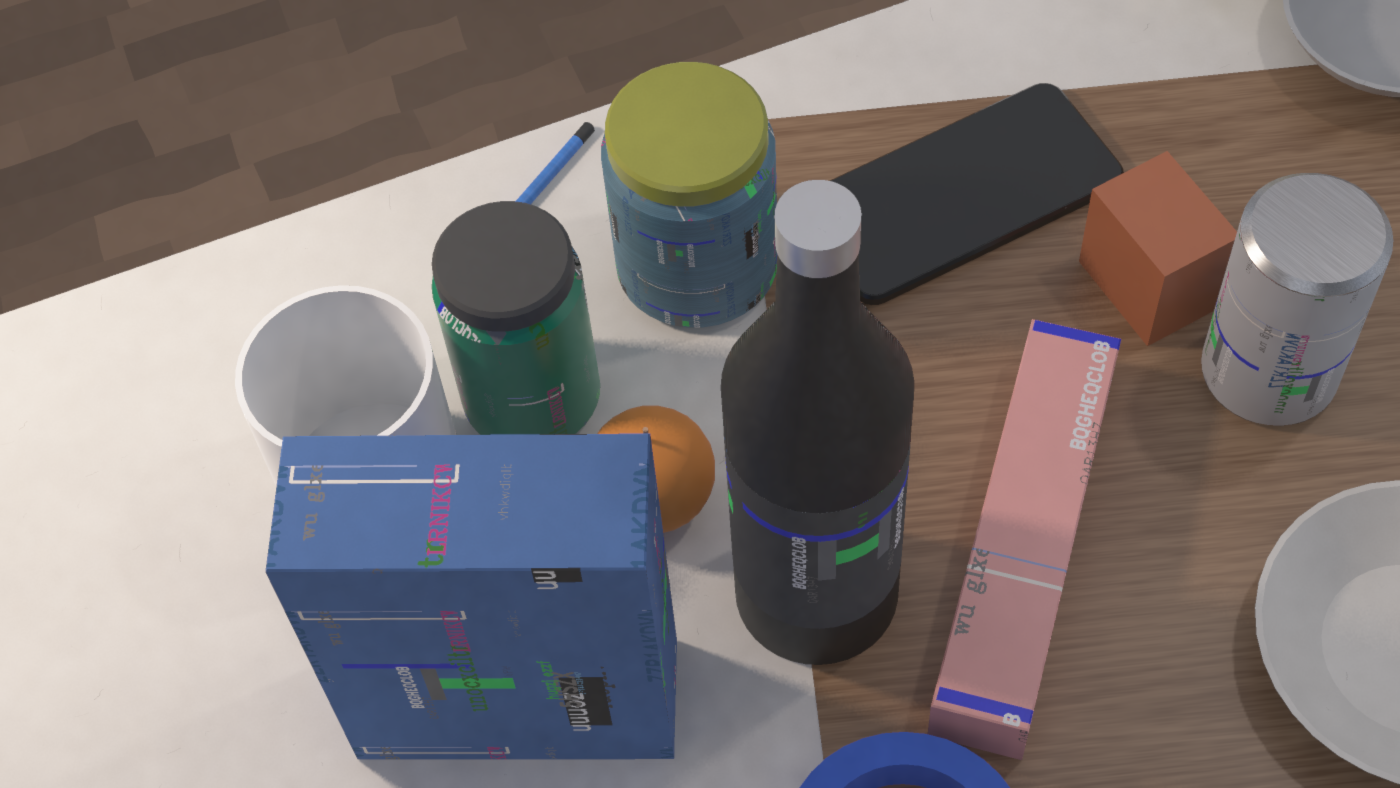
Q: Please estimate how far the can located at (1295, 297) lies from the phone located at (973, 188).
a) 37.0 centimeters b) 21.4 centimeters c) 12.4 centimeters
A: b) 21.4 centimeters
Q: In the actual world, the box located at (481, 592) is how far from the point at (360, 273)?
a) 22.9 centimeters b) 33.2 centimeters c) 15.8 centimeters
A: b) 33.2 centimeters
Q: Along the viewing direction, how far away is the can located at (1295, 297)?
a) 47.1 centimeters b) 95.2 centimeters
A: b) 95.2 centimeters
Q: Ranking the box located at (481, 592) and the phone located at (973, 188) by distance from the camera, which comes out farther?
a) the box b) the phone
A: b) the phone
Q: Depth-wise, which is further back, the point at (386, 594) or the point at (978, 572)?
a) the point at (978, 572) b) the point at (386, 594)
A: a) the point at (978, 572)
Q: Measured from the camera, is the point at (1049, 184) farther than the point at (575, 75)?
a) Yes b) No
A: b) No
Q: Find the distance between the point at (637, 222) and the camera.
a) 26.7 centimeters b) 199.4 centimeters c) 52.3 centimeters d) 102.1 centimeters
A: d) 102.1 centimeters
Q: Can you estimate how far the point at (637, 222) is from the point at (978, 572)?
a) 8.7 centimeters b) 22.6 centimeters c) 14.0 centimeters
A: b) 22.6 centimeters
